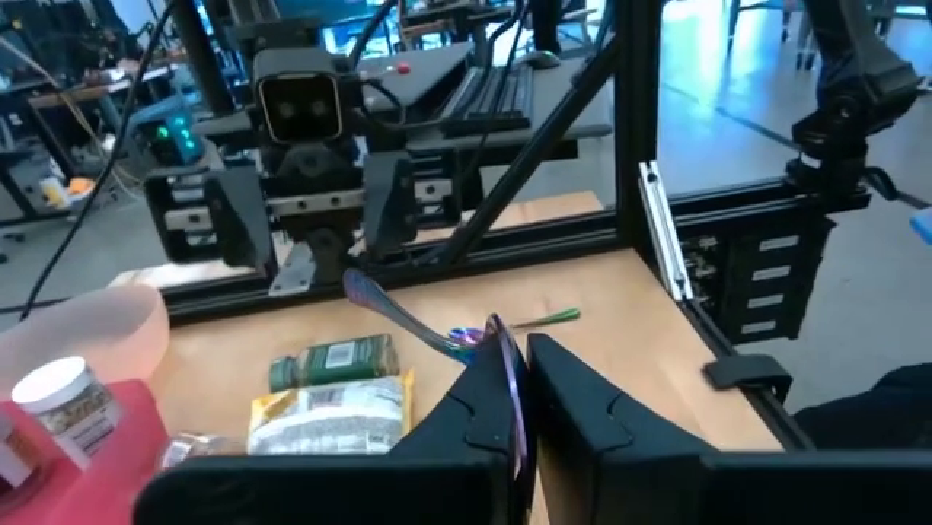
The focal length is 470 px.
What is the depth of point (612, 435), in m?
0.06
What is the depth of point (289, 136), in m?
0.29
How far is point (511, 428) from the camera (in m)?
0.07
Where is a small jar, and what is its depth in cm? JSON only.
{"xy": [60, 394], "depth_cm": 33.1}
